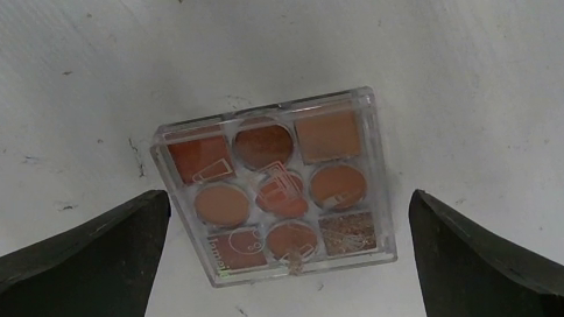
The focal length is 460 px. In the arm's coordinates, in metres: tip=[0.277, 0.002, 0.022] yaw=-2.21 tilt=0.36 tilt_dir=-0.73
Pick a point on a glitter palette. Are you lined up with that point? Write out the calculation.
Glitter palette: pixel (276, 185)
Where the gripper would land: (287, 188)
Gap right in the image ≈ -0.003 m
Gap up in the image ≈ 0.001 m
Image right, in the arm's axes = (cos(yaw), sin(yaw)) = (cos(-2.21), sin(-2.21)) = (-0.597, -0.803)
Image up, in the arm's axes = (-sin(yaw), cos(yaw)) = (0.803, -0.597)
Move = gap right · image right + gap up · image up = -0.003 · (-0.597, -0.803) + 0.001 · (0.803, -0.597) = (0.003, 0.002) m
New position = tip + move = (0.277, 0.002) + (0.003, 0.002) = (0.280, 0.004) m
Length of the move = √(0.003² + 0.002²) = 0.004 m
Lined up (within 0.02 m)? 0.004 < 0.02, so yes
